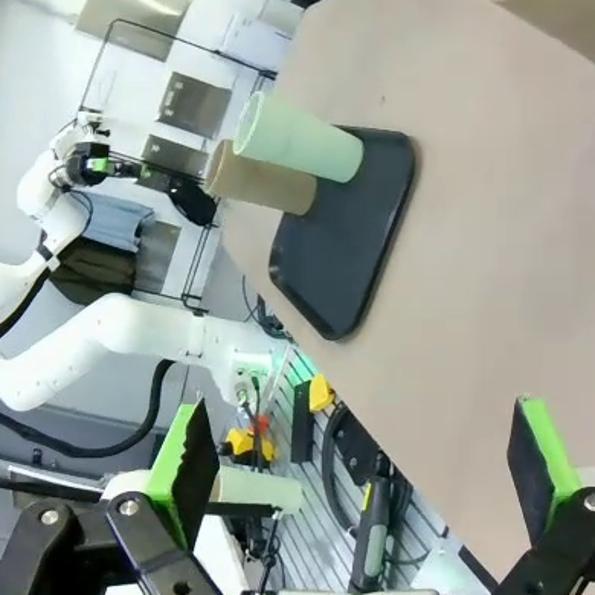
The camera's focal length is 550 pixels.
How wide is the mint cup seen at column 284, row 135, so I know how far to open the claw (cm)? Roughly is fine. Around 7 centimetres, I'd say.
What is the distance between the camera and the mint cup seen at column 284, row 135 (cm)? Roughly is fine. Looks like 66 centimetres.
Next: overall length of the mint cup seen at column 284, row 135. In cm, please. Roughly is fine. Maybe 17 centimetres.
